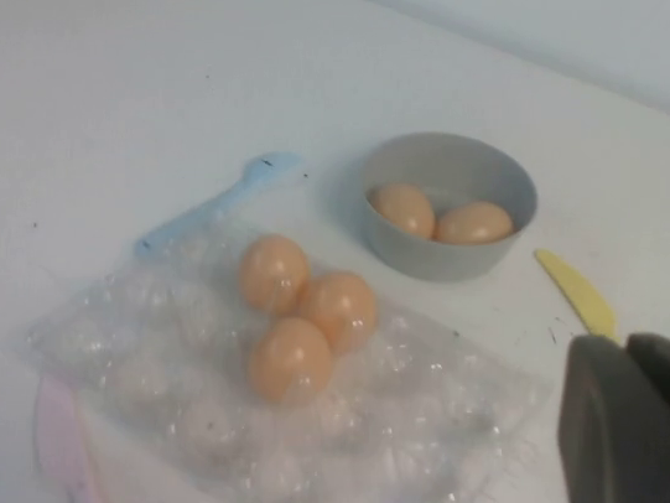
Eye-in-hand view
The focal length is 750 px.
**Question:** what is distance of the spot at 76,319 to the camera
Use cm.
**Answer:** I'd estimate 45.2cm.

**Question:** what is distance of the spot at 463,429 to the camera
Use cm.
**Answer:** I'd estimate 41.3cm.

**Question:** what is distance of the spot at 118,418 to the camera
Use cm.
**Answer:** I'd estimate 40.5cm.

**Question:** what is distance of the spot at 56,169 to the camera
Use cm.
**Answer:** I'd estimate 56.1cm.

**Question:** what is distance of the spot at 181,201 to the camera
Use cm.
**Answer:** I'd estimate 54.2cm.

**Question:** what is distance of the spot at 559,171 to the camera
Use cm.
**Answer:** I'd estimate 60.4cm.

